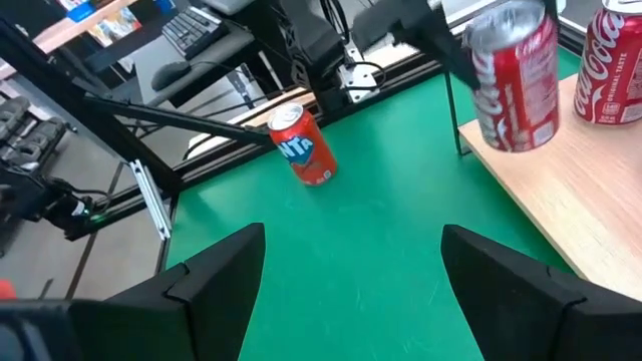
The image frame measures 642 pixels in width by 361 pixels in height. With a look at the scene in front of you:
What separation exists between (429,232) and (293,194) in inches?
8.81

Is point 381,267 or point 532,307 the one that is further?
point 381,267

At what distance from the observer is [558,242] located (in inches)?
11.28

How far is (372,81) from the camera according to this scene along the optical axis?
0.59 metres

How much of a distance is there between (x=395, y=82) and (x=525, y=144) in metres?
0.33

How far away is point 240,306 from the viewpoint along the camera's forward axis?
0.08 meters

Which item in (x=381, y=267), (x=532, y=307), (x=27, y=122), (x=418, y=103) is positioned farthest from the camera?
(x=27, y=122)

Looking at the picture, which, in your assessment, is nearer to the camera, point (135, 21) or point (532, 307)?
point (532, 307)

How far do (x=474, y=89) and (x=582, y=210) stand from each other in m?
0.15

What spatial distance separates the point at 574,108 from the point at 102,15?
243.1 centimetres

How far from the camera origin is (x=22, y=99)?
2.89 meters

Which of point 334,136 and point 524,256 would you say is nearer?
point 524,256

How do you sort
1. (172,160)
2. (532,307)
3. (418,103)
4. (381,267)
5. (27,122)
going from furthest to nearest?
(27,122) > (172,160) > (418,103) > (381,267) > (532,307)

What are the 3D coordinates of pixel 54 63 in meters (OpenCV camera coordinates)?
(-0.381, -0.168, 0.454)

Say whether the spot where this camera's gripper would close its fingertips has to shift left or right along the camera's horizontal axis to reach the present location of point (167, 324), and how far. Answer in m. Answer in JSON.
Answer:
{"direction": "left", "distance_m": 0.036}

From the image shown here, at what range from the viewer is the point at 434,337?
12.52 inches

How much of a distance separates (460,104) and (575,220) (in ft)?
0.85

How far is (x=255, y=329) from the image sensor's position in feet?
1.31

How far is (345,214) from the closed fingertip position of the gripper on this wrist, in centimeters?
34.9

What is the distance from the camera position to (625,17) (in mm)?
257

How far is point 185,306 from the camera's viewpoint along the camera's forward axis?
5.8 cm

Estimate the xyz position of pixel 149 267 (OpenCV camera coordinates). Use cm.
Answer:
(-30.7, 15.0, 57.0)

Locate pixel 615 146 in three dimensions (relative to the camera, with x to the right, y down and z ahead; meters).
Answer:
(0.289, -0.035, 0.318)

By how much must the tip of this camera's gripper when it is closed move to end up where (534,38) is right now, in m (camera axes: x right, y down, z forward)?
(0.137, -0.119, 0.115)

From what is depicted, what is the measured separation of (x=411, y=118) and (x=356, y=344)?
0.35m

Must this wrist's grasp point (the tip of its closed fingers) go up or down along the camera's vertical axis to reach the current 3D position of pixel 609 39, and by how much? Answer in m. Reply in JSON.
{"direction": "up", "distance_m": 0.140}

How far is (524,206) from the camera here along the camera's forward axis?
1.054 ft
